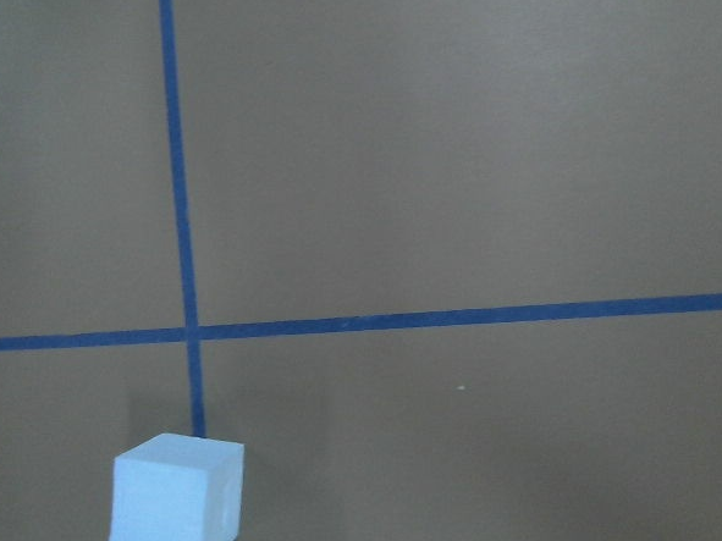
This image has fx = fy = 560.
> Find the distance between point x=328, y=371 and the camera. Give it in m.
It's about 0.376 m away.
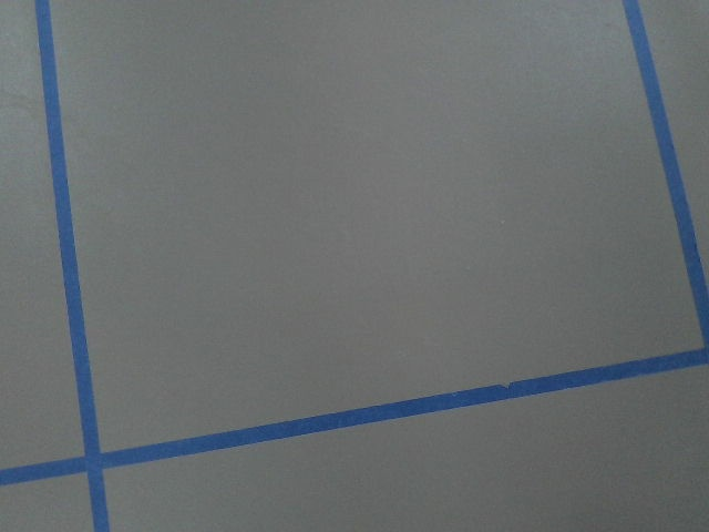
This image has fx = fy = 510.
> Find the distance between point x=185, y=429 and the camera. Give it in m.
It's about 0.335 m away.
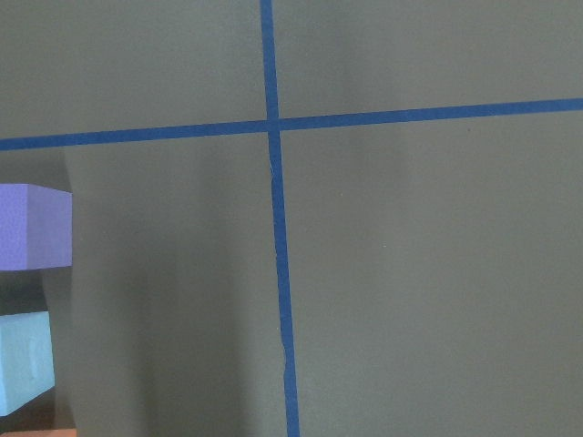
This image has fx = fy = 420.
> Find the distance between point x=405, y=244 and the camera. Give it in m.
It's about 0.350 m away.
